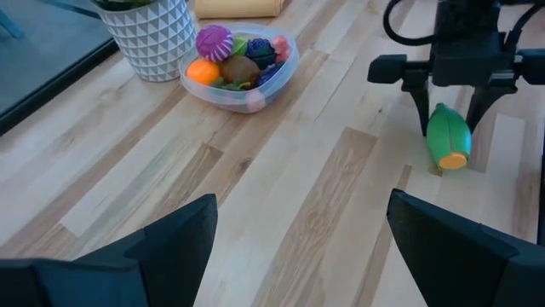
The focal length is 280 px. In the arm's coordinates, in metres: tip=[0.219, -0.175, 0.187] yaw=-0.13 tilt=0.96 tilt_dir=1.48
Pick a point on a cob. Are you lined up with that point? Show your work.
Cob: pixel (448, 136)
Going straight down, the gripper lands at: (296, 292)
Error right in the picture ≈ 0.184 m
Error up in the picture ≈ 0.157 m
Picture right, in the arm's axes = (cos(yaw), sin(yaw)) = (cos(-0.13), sin(-0.13)) = (0.992, -0.130)
Picture up, in the arm's axes = (-sin(yaw), cos(yaw)) = (0.130, 0.992)
Move = error right × picture right + error up × picture up = 0.184 × (0.992, -0.130) + 0.157 × (0.130, 0.992) = (0.203, 0.132) m
Goal = tip + move = (0.219, -0.175) + (0.203, 0.132) = (0.422, -0.043) m
Length of the move = √(0.203² + 0.132²) = 0.242 m
Lined up (within 0.02 m)? 0.242 ≥ 0.02, so no
